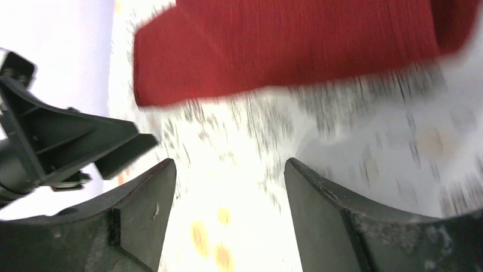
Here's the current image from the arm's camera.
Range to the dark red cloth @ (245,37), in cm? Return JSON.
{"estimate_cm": 15.8}
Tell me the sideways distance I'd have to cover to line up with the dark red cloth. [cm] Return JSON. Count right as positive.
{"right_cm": 0.9}
